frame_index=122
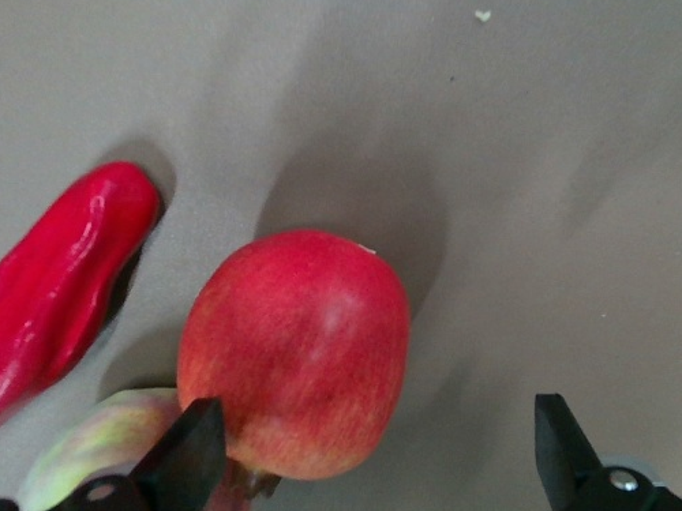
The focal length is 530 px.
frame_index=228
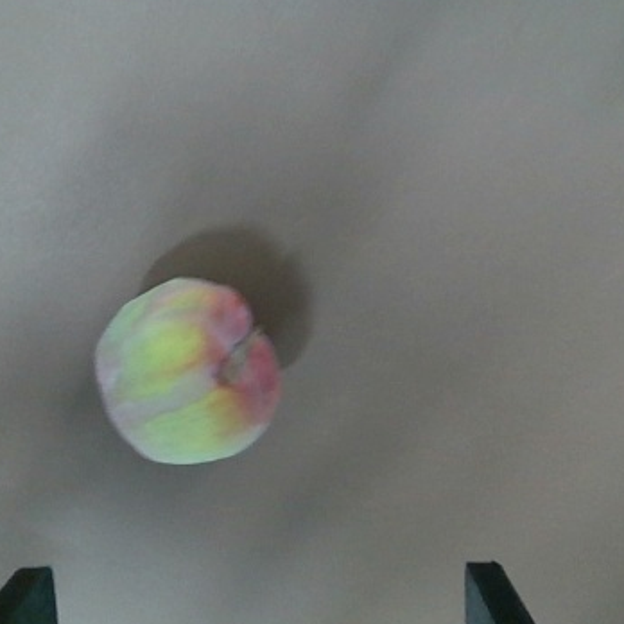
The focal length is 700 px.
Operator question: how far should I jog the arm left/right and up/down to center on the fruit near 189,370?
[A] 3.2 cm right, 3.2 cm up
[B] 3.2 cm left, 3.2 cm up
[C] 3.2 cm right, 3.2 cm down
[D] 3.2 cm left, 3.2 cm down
B

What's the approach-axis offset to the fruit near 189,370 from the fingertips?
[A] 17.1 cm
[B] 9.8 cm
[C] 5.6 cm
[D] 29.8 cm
B

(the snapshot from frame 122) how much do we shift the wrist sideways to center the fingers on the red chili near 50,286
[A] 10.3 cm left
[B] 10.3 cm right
A

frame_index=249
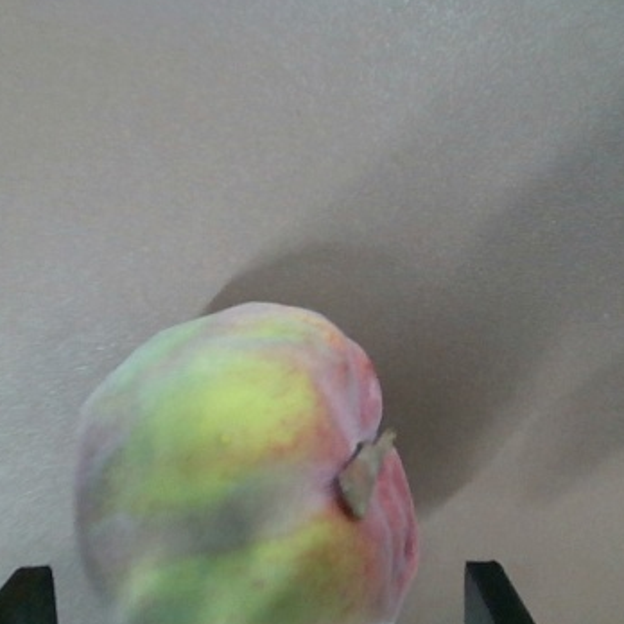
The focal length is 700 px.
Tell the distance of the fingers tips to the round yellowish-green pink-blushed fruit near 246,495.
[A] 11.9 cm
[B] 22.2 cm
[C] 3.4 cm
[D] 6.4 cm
D

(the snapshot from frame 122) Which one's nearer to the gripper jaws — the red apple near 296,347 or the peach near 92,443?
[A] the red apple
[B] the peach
A

